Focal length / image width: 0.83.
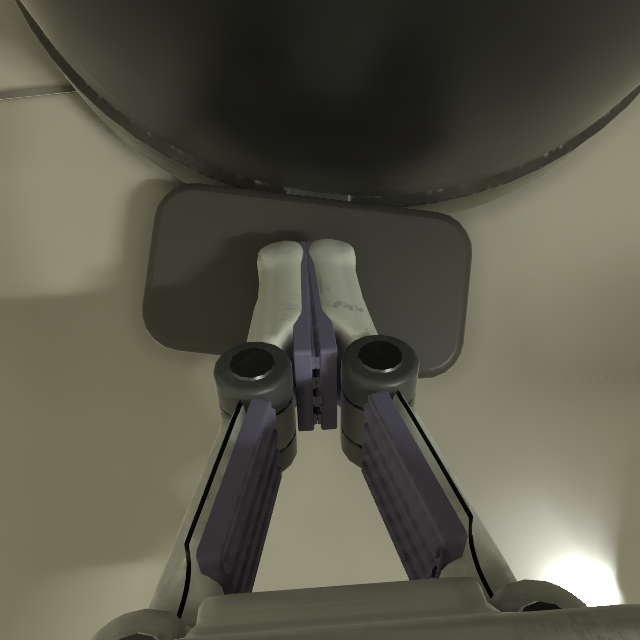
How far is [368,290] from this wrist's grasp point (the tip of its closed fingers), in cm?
2.6

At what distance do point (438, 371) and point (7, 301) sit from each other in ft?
0.480

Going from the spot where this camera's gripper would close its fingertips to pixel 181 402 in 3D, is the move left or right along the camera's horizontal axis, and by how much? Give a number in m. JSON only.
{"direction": "left", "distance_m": 0.045}

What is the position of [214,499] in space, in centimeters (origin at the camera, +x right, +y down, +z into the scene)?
(-1.6, 2.7, 8.0)

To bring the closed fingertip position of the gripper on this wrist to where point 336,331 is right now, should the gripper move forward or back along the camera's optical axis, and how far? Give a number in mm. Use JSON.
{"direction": "back", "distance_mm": 24}

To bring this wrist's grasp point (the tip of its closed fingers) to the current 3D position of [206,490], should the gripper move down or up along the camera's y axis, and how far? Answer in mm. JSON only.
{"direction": "down", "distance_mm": 29}

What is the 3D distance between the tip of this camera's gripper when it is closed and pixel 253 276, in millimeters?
27

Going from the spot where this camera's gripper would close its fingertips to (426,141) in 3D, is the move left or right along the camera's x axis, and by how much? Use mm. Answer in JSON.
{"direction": "right", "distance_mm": 28}

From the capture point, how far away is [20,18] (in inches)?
7.69

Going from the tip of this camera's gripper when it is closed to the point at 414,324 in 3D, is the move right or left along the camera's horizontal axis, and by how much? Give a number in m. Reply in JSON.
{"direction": "right", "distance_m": 0.030}

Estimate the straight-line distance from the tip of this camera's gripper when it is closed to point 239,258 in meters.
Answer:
0.032

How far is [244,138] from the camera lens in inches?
5.36

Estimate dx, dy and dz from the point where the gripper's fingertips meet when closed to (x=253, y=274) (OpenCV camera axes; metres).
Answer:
(-0.016, -0.010, 0.019)

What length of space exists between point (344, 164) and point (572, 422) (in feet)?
0.397

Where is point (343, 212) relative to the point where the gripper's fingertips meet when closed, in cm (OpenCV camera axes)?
(1.0, -2.9, 2.1)

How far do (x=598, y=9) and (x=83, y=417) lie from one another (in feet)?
0.582

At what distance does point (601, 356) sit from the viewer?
0.190m

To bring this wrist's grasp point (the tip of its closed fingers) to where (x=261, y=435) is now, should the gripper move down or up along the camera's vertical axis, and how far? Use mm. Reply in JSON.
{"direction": "down", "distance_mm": 22}

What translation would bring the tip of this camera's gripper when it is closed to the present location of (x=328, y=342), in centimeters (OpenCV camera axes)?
(0.4, 0.7, -2.9)

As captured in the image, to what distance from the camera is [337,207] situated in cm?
15.7
